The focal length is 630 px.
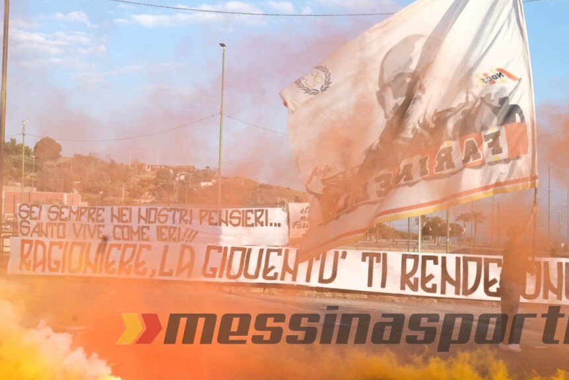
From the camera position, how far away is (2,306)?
7.94m

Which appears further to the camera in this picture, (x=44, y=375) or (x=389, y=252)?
(x=389, y=252)

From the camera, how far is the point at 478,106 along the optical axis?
6359 millimetres

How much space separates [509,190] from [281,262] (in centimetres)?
1154

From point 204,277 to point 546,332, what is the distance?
9.90m

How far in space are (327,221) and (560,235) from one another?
20.6 meters

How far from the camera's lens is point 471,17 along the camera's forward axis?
6.76m

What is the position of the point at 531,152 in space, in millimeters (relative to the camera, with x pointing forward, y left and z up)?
(6140, -2426, 369)

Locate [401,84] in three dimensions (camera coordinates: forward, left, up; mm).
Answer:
(6566, -1224, 1100)

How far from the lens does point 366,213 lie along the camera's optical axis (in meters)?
6.15

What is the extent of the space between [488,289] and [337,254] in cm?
390

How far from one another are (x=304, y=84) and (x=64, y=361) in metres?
3.96

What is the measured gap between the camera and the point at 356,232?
6106 millimetres

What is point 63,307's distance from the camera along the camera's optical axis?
13.2m

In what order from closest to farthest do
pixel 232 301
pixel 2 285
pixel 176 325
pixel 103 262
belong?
1. pixel 2 285
2. pixel 176 325
3. pixel 232 301
4. pixel 103 262

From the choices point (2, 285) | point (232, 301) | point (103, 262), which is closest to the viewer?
point (2, 285)

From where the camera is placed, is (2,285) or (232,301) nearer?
(2,285)

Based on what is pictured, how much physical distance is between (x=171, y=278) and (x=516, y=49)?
1392 centimetres

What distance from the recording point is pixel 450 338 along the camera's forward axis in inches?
410

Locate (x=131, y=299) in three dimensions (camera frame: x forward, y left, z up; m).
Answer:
(15.06, 3.69, -2.64)

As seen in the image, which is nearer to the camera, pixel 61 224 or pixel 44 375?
pixel 44 375

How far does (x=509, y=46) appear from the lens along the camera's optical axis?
6589 millimetres

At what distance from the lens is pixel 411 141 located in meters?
6.33
